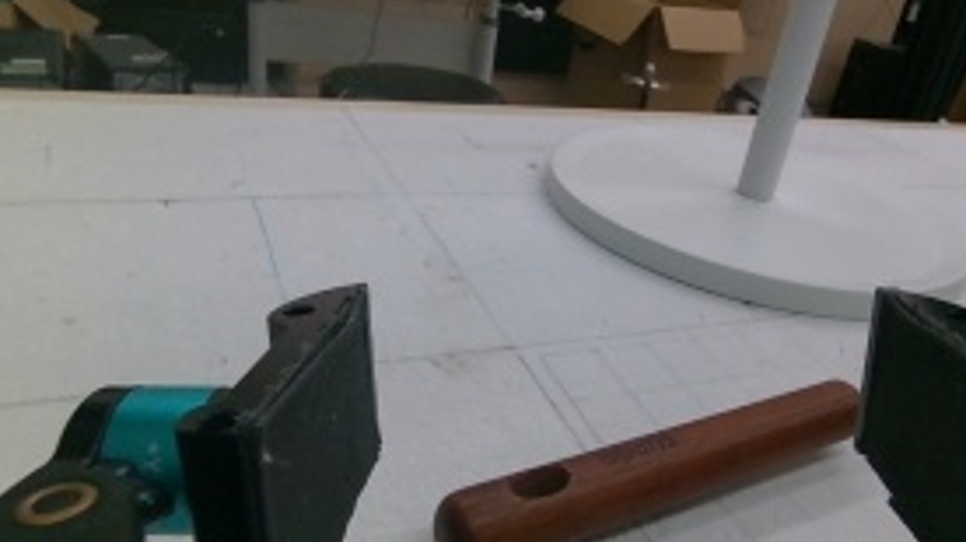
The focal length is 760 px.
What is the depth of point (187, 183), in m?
0.318
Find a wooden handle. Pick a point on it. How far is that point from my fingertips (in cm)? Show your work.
Where the fingertips would meet: pixel (610, 351), depth ≈ 11.4 cm
Wooden handle: pixel (512, 519), depth ≈ 15.9 cm
Ahead = object depth - fingertip depth = 15.9 - 11.4 = 4.5 cm
Right of the fingertips ≈ -1.7 cm
Down from the fingertips ≈ 3.8 cm
Distance = sqrt(ahead^2 + right^2 + down^2) = sqrt(4.5^2 + (-1.7)^2 + 3.8^2) = 6.1 cm
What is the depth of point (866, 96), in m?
3.077
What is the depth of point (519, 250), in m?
0.311
